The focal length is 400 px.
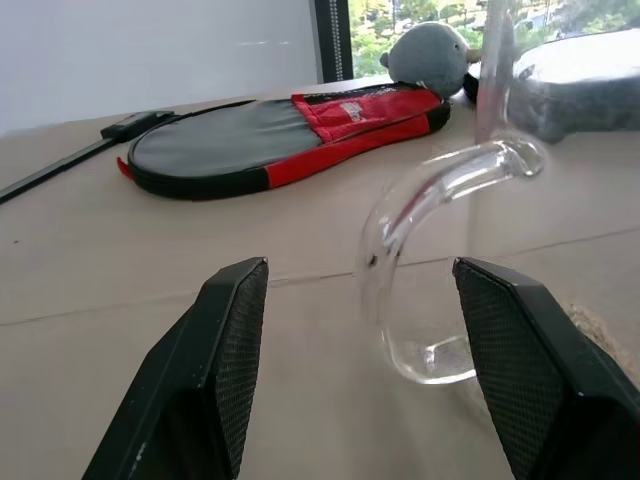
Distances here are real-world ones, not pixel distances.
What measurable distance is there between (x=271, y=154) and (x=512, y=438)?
0.723 feet

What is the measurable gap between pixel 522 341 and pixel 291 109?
0.982ft

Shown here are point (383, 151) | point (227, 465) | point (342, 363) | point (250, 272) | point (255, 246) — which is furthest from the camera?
point (383, 151)

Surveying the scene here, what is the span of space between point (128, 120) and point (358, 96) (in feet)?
0.730

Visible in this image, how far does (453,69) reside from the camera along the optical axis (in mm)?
354

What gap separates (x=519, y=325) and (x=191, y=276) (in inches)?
5.60

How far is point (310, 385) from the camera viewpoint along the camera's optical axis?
0.393 feet

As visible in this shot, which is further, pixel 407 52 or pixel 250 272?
pixel 407 52

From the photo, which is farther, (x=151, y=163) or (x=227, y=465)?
(x=151, y=163)

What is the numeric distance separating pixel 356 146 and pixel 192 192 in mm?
115

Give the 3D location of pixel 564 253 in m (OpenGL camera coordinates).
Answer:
(0.101, -0.006, -0.164)

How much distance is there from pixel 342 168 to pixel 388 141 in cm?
5.3

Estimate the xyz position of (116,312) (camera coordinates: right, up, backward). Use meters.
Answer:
(-0.085, -0.030, -0.163)

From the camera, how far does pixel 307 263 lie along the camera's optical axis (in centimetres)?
17.2

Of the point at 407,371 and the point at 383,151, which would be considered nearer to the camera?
the point at 407,371

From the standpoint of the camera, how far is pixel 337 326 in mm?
136

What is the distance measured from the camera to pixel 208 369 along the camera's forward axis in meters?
0.059

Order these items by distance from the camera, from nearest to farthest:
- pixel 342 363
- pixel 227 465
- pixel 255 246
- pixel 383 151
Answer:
pixel 227 465 < pixel 342 363 < pixel 255 246 < pixel 383 151

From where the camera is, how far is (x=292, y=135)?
0.285m

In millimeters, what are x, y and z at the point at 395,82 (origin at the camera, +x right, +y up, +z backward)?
(71, 152, -380)

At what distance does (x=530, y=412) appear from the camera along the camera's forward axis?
0.210 feet

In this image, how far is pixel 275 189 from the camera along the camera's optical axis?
24.9cm

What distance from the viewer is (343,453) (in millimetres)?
103
